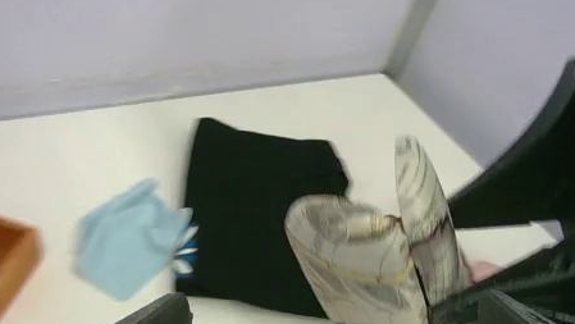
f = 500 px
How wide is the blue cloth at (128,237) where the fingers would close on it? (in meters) It's about 0.102 meters across.
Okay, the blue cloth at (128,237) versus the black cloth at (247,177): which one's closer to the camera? I'd say the blue cloth.
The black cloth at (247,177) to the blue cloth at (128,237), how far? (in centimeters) About 16.4 centimeters.
